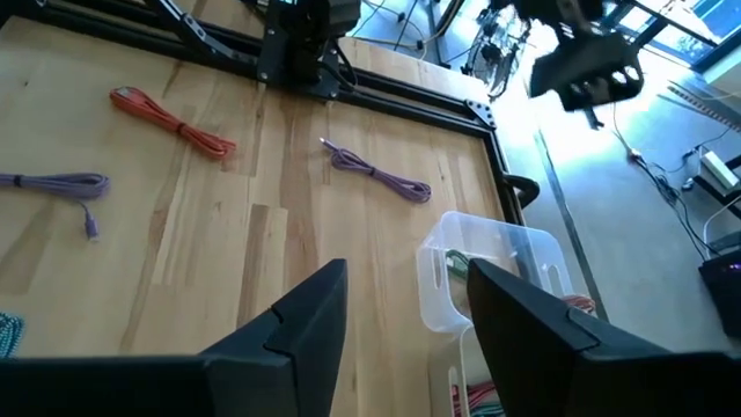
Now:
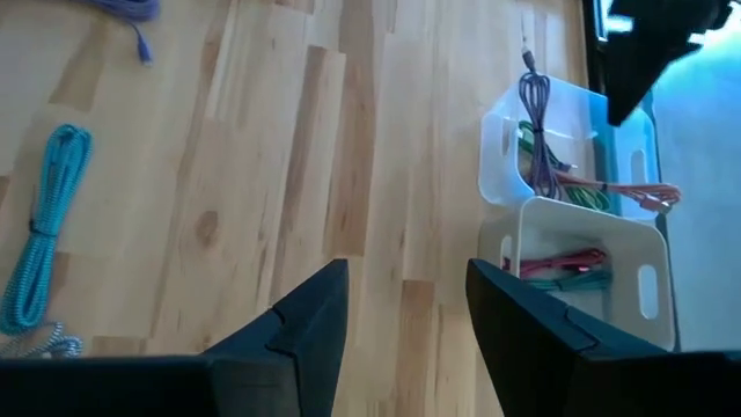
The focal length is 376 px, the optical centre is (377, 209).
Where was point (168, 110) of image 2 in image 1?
[113, 281]
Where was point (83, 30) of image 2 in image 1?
[31, 214]
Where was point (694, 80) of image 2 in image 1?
[593, 179]
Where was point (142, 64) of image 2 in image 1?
[89, 239]
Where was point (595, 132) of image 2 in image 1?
[515, 252]
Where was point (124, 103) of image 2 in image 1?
[66, 280]
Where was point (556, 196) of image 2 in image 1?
hidden
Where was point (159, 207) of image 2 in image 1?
hidden
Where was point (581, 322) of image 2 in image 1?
on the gripper
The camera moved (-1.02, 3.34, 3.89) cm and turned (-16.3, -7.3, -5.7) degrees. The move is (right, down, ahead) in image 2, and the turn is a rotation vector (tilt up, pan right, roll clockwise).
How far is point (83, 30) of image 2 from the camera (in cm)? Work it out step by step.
Match in image 1: (31, 214)
Lens distortion: small
Corrected for the turn = (31, 214) rotated by (16.3, 7.3, 5.7) degrees = (103, 79)
Shift in y = 79 - 30 = 49 px
Pixels from centre = 79 - 209 = -130 px
Depth = (focal length * move down - pixels from centre * move ahead) / shift = (376 * 3.34 - (-130) * 3.89) / 49 = (1255.84 - (-505.7)) / 49 = 1761.54 / 49 = 35.9 cm
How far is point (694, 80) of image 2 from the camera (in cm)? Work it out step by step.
Match in image 1: (593, 179)
Lens distortion: small
Corrected for the turn = (593, 179) rotated by (16.3, 7.3, 5.7) degrees = (687, 86)
Shift in x = 687 - 694 = -7 px, too small to triangulate
Estimated depth ≈ 209.2 cm
